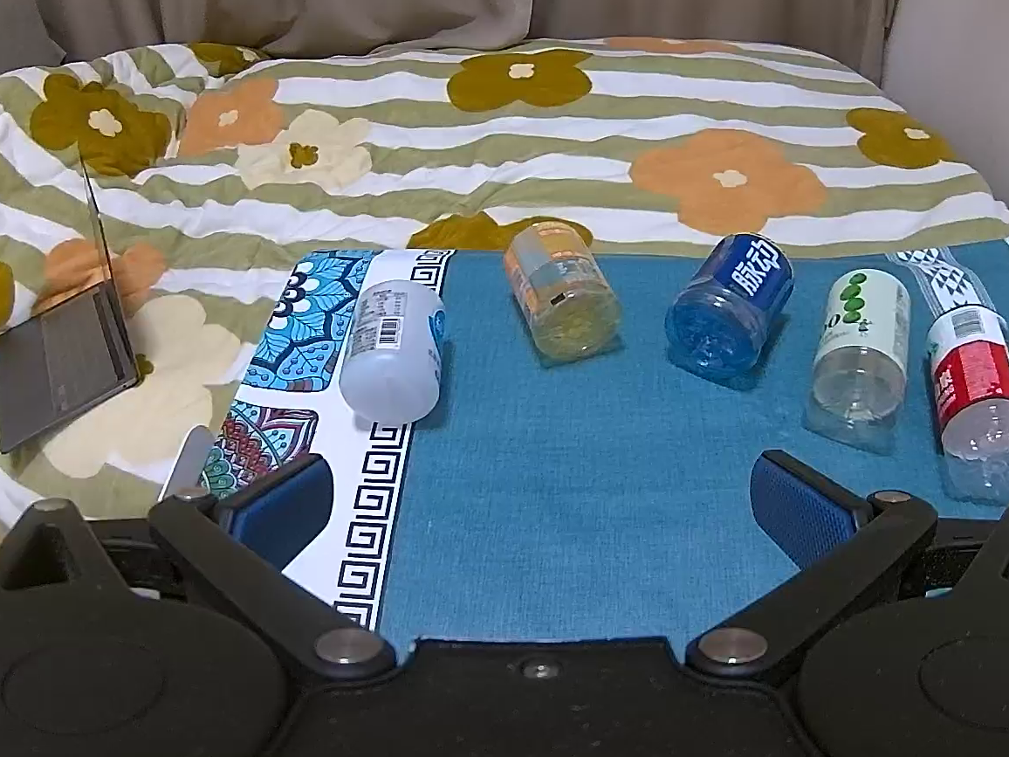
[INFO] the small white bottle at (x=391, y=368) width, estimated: 5 cm.
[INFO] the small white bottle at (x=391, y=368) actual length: 9 cm.
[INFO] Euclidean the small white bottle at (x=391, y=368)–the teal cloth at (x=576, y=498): 13 cm.
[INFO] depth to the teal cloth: 35 cm.
